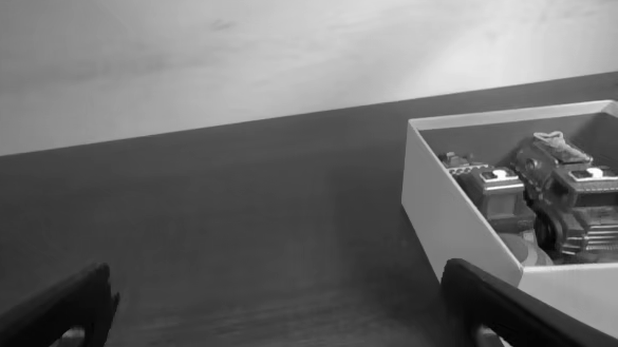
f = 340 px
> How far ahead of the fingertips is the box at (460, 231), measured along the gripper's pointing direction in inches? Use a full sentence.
The approach-axis offset between the TCP and the box at (460, 231) is 5.0 in.
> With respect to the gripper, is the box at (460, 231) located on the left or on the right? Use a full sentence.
Compared with the jaws, the box at (460, 231) is off to the right.
